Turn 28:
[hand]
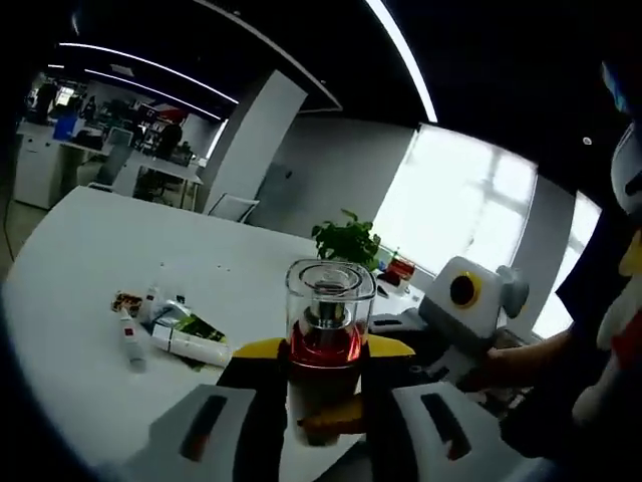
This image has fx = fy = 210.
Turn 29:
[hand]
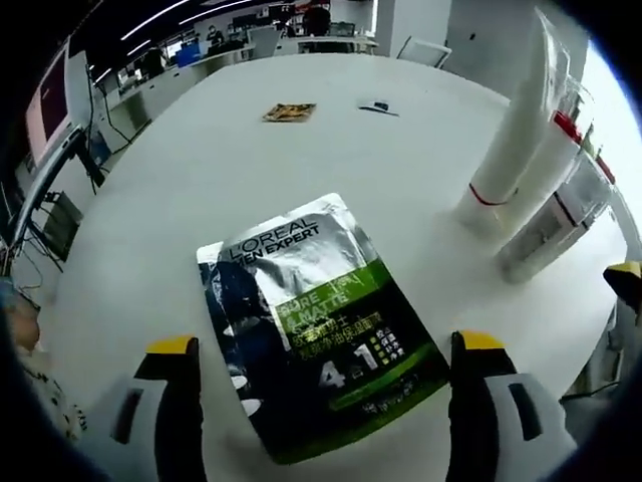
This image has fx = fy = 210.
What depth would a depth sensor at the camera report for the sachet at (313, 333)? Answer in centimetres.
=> Relative to the camera, the sachet at (313, 333) sits at a depth of 11.5 centimetres.
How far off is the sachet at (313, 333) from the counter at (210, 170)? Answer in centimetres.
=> As the crow flies, the counter at (210, 170) to the sachet at (313, 333) is 19.5 centimetres.
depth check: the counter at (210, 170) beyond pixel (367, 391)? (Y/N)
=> Y
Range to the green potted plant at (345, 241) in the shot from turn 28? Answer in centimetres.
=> The estimated depth of the green potted plant at (345, 241) in the shot from turn 28 from the camera is 103.6 centimetres.
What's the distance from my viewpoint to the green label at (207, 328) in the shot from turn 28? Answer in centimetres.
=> The green label at (207, 328) in the shot from turn 28 sits 36.3 centimetres from the camera.
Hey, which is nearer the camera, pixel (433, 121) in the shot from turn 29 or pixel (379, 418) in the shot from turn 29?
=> In the comparison between pixel (433, 121) in the shot from turn 29 and pixel (379, 418) in the shot from turn 29, the closer to the camera is pixel (379, 418) in the shot from turn 29.
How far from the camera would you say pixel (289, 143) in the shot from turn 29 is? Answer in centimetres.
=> The depth of pixel (289, 143) in the shot from turn 29 is 21.9 centimetres.
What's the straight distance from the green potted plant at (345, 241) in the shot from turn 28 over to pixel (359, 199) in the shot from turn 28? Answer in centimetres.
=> The real-world distance between the green potted plant at (345, 241) in the shot from turn 28 and pixel (359, 199) in the shot from turn 28 is approximately 189.5 centimetres.
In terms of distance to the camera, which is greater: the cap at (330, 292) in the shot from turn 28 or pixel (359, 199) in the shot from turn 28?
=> Comparing the cap at (330, 292) in the shot from turn 28 with pixel (359, 199) in the shot from turn 28, the object at greater depth is pixel (359, 199) in the shot from turn 28.
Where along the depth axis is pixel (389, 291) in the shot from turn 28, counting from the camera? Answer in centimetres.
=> Pixel (389, 291) in the shot from turn 28 sits 129.9 centimetres from the camera.
